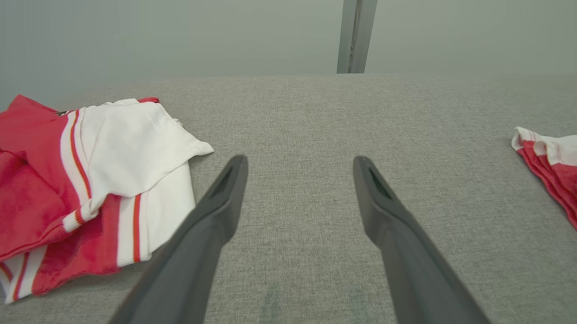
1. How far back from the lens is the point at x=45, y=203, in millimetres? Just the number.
173
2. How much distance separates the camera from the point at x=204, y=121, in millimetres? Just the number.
283
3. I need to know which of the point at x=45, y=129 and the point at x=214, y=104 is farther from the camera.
point at x=214, y=104
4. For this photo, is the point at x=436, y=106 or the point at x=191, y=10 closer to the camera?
point at x=436, y=106
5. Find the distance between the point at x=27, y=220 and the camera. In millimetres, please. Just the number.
157
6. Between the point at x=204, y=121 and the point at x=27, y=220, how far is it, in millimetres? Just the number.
164
